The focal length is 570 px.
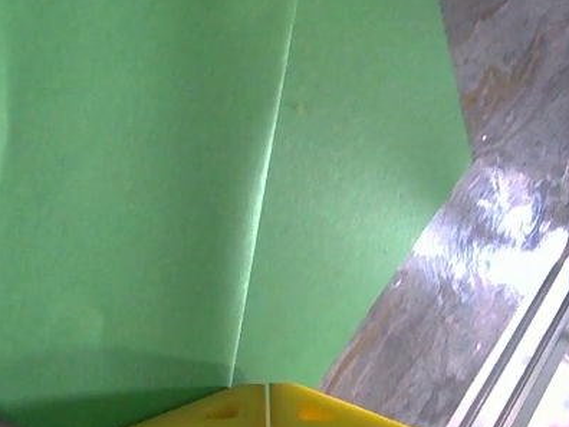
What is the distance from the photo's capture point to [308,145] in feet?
0.29

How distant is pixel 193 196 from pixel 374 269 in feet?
0.17

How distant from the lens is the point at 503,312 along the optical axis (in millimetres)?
179

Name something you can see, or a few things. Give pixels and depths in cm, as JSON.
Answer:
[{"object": "paper", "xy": [78, 145], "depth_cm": 6.1}]

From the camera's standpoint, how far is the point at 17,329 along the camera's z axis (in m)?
0.06

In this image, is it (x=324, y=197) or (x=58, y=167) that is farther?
(x=324, y=197)

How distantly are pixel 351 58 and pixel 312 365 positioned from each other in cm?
5.6

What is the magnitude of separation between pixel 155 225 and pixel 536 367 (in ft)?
0.65

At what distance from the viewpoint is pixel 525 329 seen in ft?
0.66

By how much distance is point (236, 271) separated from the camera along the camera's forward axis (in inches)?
3.33

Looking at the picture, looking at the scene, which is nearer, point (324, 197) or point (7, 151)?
point (7, 151)

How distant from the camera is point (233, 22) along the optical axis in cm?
7.3

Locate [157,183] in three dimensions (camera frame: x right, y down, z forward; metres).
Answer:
(-0.016, -0.004, 0.070)

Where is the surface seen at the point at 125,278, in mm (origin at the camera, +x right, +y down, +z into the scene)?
(-20, 8, 70)

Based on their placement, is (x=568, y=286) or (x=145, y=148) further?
(x=568, y=286)

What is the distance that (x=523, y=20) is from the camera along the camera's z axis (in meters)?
0.14

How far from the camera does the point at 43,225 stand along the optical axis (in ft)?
0.20
